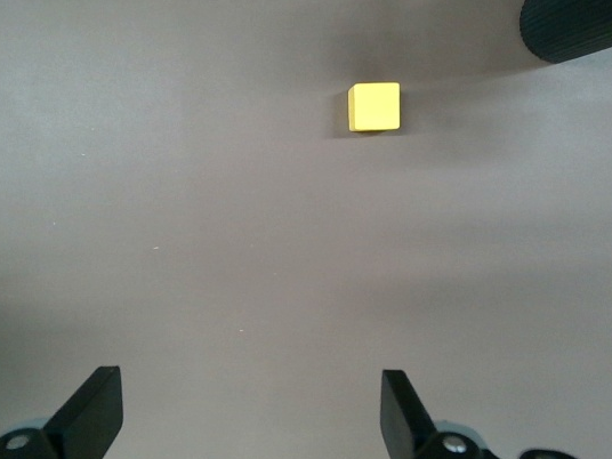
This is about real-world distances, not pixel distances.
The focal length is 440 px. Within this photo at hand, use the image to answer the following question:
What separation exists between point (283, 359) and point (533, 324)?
1.085 ft

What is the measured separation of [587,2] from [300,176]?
32.7cm

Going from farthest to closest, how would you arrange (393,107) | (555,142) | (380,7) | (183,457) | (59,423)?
1. (183,457)
2. (555,142)
3. (380,7)
4. (393,107)
5. (59,423)

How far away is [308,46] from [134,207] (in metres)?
0.289

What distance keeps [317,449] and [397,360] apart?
0.552 ft

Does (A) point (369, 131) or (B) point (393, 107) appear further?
(A) point (369, 131)

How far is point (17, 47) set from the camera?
1.637 ft

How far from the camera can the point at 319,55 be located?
0.518m

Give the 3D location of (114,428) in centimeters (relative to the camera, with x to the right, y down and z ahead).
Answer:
(-6.4, 6.6, 14.4)

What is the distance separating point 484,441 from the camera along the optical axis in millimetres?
620

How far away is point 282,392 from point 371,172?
1.025 feet

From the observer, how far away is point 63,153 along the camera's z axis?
1.720 feet

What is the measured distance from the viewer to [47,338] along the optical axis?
56.7 centimetres

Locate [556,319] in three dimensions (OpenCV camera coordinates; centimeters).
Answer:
(32.7, 11.7, 59.2)

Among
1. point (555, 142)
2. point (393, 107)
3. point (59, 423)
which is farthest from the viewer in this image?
point (555, 142)

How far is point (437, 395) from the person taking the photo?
1.985 ft

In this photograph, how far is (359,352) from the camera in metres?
0.589

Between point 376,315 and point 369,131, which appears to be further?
point 376,315

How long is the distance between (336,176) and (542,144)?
25.6 cm

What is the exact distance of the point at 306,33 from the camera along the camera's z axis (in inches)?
20.18

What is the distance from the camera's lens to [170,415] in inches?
23.42

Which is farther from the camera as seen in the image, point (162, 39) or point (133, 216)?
point (133, 216)

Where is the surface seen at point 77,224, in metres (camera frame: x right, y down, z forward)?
(-0.289, -0.006, 0.541)
